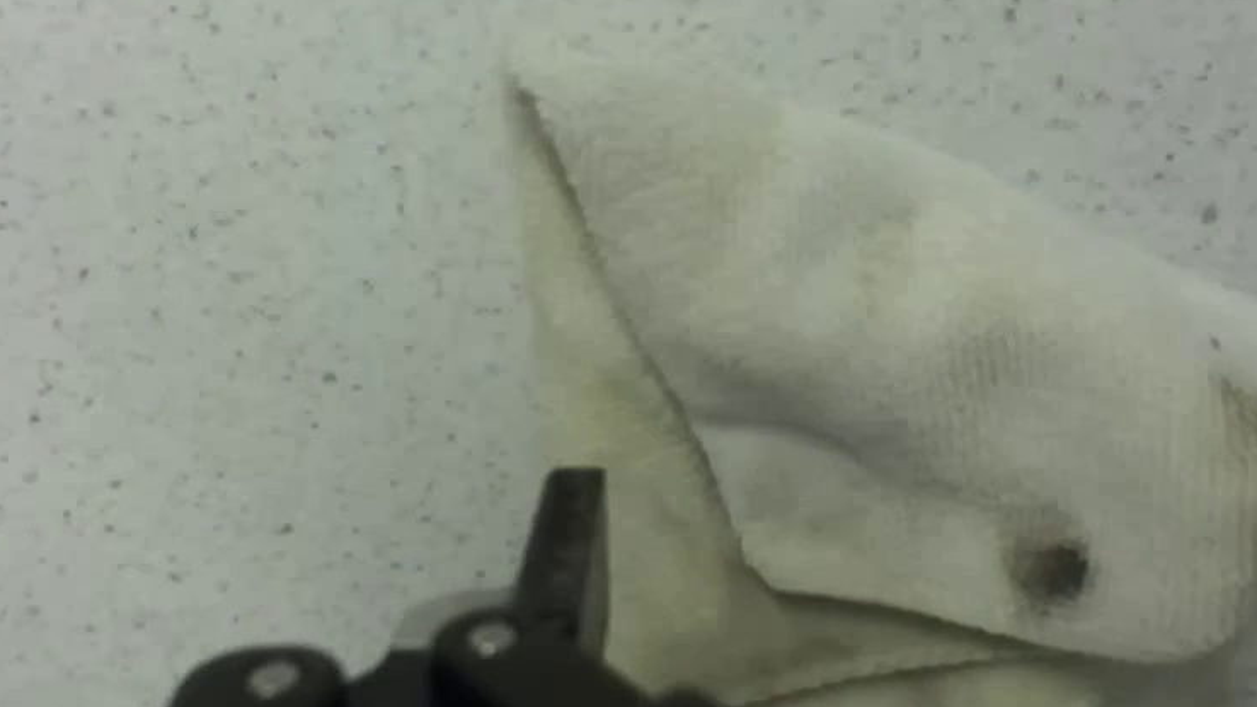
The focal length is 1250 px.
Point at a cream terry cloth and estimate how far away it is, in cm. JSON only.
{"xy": [942, 425], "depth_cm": 20.3}
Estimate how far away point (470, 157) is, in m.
0.230
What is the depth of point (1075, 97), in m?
0.216
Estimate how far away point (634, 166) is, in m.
0.203
